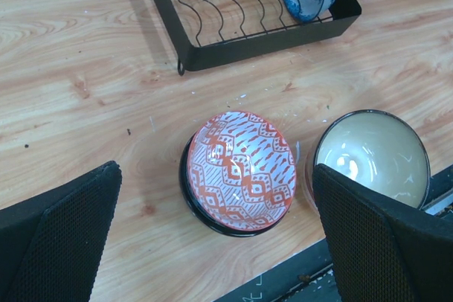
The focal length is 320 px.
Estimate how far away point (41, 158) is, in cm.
34.9
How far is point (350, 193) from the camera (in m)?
0.107
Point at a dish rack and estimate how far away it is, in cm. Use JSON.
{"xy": [230, 22], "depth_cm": 48.9}
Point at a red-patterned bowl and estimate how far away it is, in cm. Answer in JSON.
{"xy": [240, 178], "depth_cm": 31.2}
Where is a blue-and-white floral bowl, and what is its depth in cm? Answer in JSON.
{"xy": [306, 4], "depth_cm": 49.6}
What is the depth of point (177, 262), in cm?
34.5
